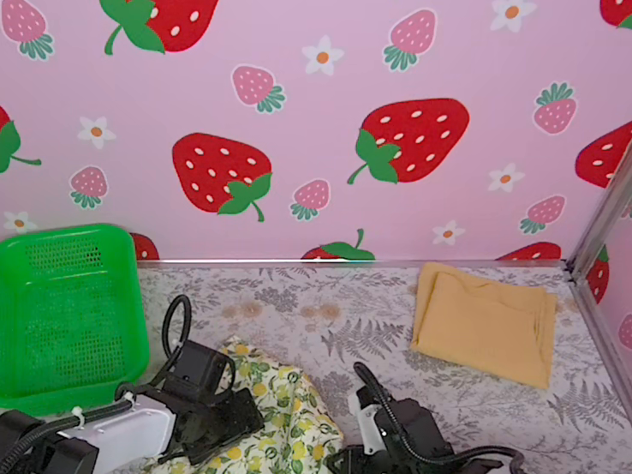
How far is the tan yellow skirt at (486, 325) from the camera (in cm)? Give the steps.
Physical size ≈ 25.2 cm
Edges: (417, 306), (556, 344)
Apparent size = √((556 - 417)² + (344 - 306)²) = 144 px
Focal length ≈ 620 px
Distance from the camera = focal length × physical size / apparent size = 620 × 25.2 / 144 = 108.5 cm
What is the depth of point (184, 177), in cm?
112.8
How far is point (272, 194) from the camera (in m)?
1.150
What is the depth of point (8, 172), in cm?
110.7
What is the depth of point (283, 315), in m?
1.165
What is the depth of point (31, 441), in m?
0.551
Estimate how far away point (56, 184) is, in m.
1.134
